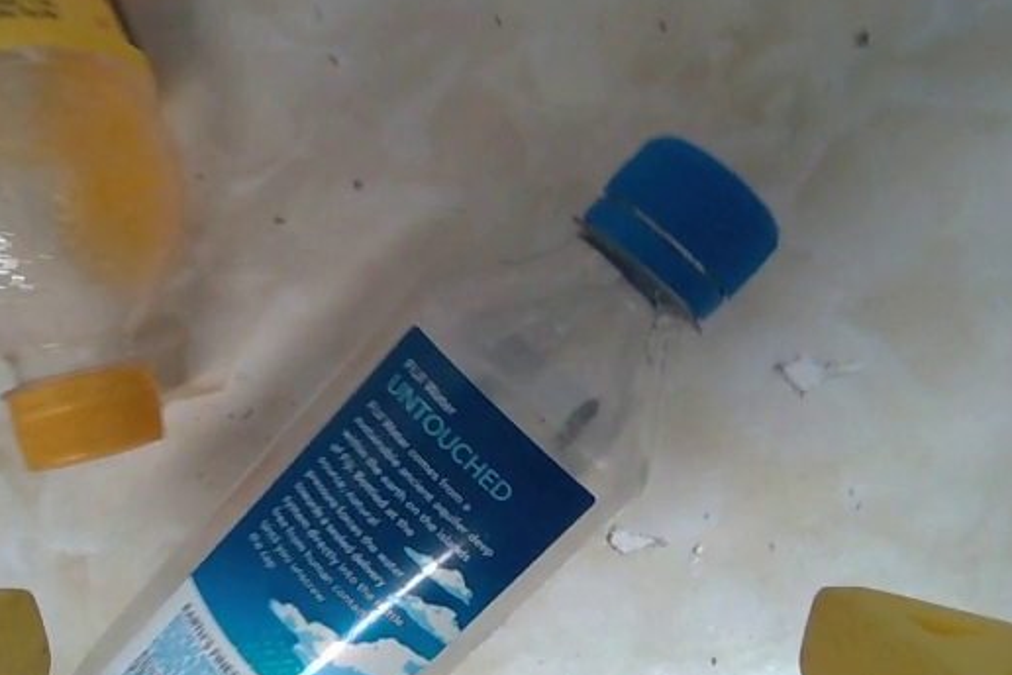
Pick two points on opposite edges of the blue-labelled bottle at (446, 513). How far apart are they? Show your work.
True span ≈ 4.9 cm
Edges: (324, 386), (526, 597)
Span in pixels = √((526 - 324)² + (597 - 386)²) = 292 px
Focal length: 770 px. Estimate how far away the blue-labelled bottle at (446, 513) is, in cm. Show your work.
Depth = focal length × true span / span in pixels = 770 × 4.9 / 292 = 12.9 cm
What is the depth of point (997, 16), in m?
0.149
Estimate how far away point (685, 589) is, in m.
0.166
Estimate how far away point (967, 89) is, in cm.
15.0
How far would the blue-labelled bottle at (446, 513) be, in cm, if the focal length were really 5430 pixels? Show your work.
Depth = focal length × true span / span in pixels = 5430 × 4.9 / 292 = 91.1 cm
